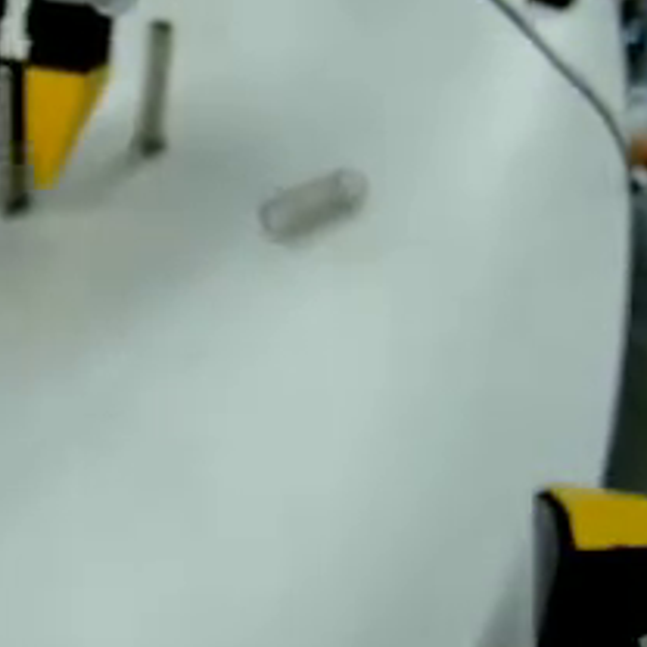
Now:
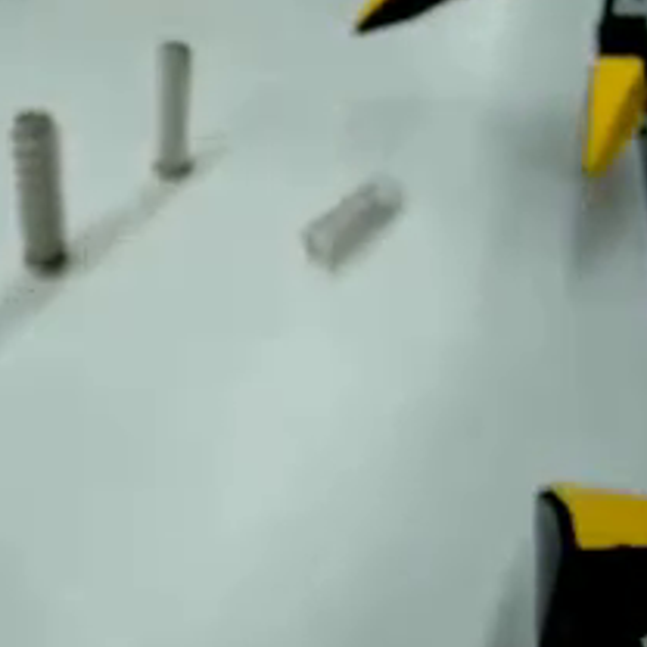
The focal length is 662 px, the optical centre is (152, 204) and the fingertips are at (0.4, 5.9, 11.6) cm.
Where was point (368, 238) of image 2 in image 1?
[328, 224]
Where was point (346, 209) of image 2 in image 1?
[308, 194]
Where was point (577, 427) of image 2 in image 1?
[523, 425]
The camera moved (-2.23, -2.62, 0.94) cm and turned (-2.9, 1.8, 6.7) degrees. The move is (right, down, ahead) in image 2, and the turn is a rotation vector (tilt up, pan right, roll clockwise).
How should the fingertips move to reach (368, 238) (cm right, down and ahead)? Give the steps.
In image 1: (328, 224)
Lens distortion: small
Corrected for the turn = (328, 224) rotated by (2.9, -1.8, -6.7) degrees = (305, 171)
Shift in y = 171 - 238 = -67 px
Pixels from centre = 171 - 204 = -33 px
Depth = (focal length * move down - pixels from centre * move ahead) / shift = (662 * (-2.62) - (-33) * 0.94) / (-67) = (-1734.44 - (-31.02)) / (-67) = -1703.42 / (-67) = 25.4 cm
Right of the camera: about 8.6 cm
Down from the camera: about 1.3 cm
Offset = (right, down, depth) - fingertips = (8.6, 1.3, 25.4) - (0.4, 5.9, 11.6) = (8.2, -4.6, 13.8) cm
Between the fingers? no
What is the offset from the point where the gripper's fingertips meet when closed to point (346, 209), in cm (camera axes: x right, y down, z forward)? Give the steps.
In image 1: (308, 194)
Lens distortion: small
Corrected for the turn = (308, 194) rotated by (2.9, -1.8, -6.7) degrees = (282, 144)
Shift in y = 144 - 209 = -65 px
Pixels from centre = 144 - 204 = -60 px
Depth = (focal length * move down - pixels from centre * move ahead) / shift = (662 * (-2.62) - (-60) * 0.94) / (-65) = (-1734.44 - (-56.4)) / (-65) = -1678.04 / (-65) = 25.8 cm
Right of the camera: about 7.8 cm
Down from the camera: about 0.2 cm
Offset = (right, down, depth) - fingertips = (7.8, 0.2, 25.8) - (0.4, 5.9, 11.6) = (7.4, -5.7, 14.2) cm
Between the fingers? no
